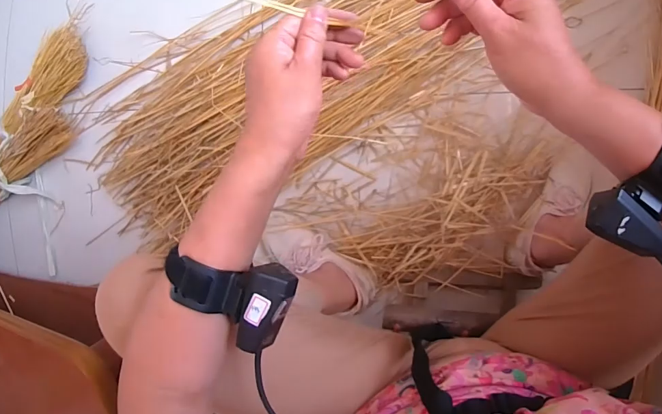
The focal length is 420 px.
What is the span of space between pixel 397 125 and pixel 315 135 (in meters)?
0.138

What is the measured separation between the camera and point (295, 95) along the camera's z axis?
284 mm

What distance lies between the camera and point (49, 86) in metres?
0.741

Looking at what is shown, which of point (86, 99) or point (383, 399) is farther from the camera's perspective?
point (86, 99)

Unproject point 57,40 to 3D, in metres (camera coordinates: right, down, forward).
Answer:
(-0.597, -0.315, 0.709)

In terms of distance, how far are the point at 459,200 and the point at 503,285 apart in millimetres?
186

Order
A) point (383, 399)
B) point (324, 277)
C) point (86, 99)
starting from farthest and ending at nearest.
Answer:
point (86, 99)
point (324, 277)
point (383, 399)

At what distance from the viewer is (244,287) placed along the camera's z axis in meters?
0.302

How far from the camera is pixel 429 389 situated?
1.184ft

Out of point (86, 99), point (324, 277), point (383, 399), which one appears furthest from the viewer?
point (86, 99)

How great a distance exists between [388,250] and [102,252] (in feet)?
2.013

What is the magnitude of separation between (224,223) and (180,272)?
0.165 feet

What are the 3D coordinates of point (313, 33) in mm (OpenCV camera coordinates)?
(-14, -125, 288)

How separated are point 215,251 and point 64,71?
28.09 inches

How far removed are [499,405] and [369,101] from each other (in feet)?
1.608

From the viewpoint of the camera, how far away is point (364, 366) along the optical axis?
458 mm

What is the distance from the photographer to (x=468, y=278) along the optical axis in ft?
2.253

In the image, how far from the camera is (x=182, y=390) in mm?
289

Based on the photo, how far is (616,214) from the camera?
0.758 feet

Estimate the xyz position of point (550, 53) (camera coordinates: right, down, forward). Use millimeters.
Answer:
(131, -86, 213)

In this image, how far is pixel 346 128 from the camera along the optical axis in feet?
2.234

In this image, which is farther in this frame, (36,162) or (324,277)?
(36,162)
